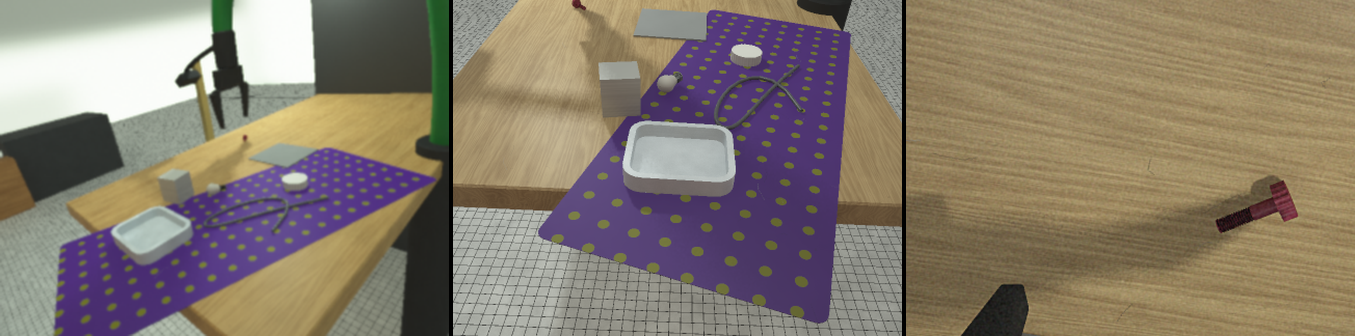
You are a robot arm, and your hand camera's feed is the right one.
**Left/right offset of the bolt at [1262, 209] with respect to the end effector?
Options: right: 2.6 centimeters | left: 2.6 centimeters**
right: 2.6 centimeters

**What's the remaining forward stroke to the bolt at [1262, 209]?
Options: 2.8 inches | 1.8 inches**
1.8 inches

